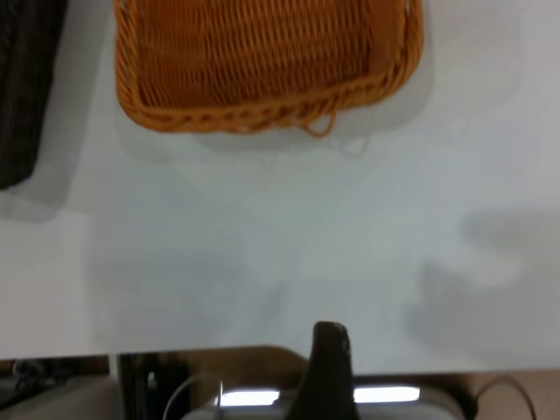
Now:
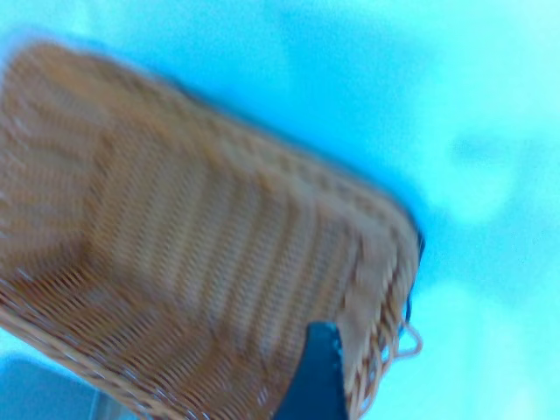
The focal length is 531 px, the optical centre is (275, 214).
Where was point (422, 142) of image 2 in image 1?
out of view
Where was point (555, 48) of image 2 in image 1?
out of view
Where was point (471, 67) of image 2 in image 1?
out of view
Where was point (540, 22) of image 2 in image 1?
out of view
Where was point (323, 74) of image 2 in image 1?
out of view
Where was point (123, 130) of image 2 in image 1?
out of view
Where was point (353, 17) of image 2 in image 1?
out of view
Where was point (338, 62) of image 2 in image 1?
out of view
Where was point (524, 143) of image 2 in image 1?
out of view
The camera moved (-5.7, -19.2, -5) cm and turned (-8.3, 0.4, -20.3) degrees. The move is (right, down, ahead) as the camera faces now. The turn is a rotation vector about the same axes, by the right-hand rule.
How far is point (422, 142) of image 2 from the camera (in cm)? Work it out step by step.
In image 1: out of view, so can't triangulate
Estimated depth ≈ 42.6 cm
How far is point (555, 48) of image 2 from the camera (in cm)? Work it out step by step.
In image 1: out of view, so can't triangulate
Estimated depth ≈ 39.2 cm
